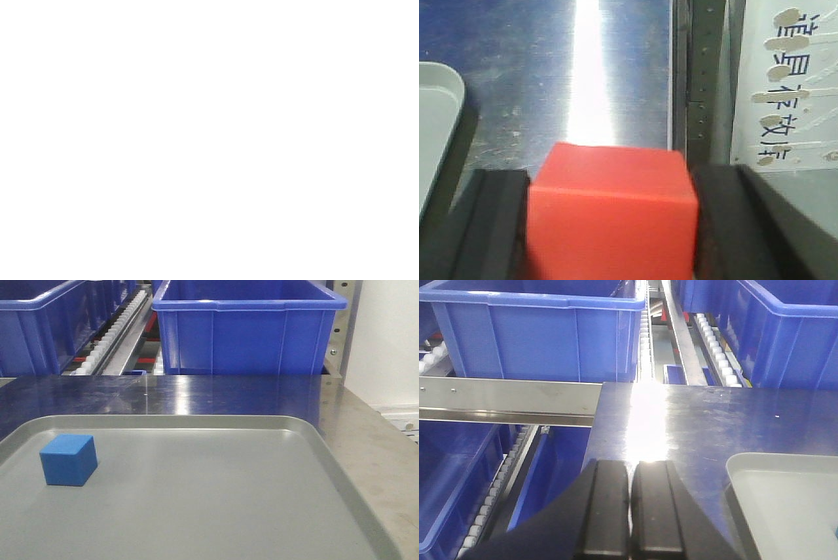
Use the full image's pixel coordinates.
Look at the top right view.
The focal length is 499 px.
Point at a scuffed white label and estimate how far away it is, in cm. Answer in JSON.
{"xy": [832, 42], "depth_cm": 87.7}
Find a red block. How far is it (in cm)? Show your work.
Location: (612, 228)
Opposite edges: (527, 234), (695, 235)
Size in the image = sqrt((695 - 527)**2 + (235 - 234)**2) = 168 px
Real size ~ 3.3 cm
Depth = focal length * real size / size in the image = 499 * 3.3 / 168 = 9.8 cm
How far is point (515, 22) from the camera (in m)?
0.39
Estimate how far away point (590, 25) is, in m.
0.38
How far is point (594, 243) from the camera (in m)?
0.10
